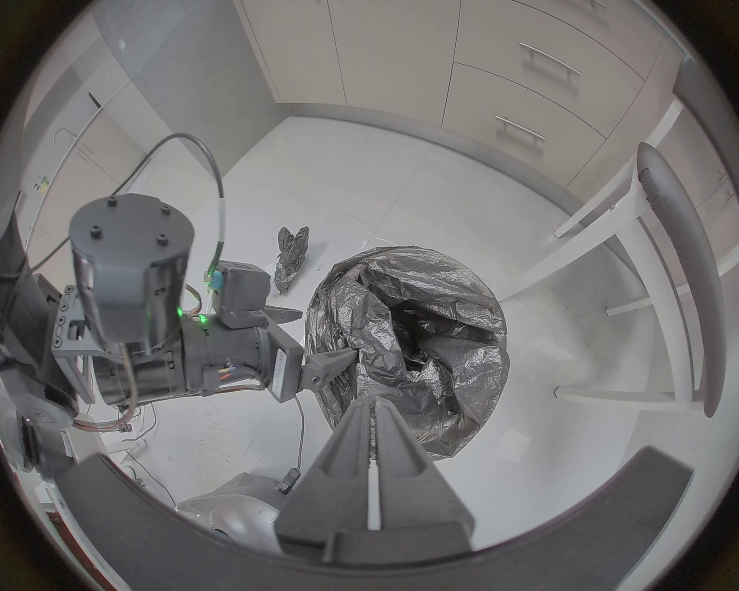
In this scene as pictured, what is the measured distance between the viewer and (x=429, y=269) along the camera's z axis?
22.6cm

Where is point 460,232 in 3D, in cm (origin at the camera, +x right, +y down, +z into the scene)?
(26.1, -18.2, 52.7)

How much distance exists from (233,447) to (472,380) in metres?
0.65

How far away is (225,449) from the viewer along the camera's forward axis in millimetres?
412

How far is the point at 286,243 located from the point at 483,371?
0.46 metres

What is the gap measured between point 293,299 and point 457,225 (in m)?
0.51

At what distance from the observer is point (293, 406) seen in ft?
1.45

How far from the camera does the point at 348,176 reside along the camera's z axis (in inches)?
24.06

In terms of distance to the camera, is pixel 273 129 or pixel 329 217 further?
pixel 273 129

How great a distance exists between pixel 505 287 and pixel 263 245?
681 mm

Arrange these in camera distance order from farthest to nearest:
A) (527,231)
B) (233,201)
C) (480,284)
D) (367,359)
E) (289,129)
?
(289,129) > (233,201) > (527,231) > (480,284) > (367,359)

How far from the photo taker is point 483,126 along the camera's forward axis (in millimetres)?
435

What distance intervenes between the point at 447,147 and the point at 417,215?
0.38 metres

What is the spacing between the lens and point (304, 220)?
577 mm

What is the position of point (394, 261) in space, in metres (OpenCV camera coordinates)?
(0.032, -0.043, 0.243)

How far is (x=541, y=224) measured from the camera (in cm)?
51.4

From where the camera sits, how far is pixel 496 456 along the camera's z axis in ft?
1.20

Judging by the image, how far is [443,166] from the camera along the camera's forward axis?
59.6 centimetres

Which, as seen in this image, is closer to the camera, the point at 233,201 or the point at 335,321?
the point at 335,321

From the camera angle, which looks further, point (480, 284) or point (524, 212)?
point (524, 212)

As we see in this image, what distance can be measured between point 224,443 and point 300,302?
0.49m

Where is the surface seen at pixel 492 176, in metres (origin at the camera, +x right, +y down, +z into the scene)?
(0.439, -0.425, 0.574)

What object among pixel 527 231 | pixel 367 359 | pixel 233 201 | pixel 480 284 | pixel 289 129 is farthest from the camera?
pixel 289 129
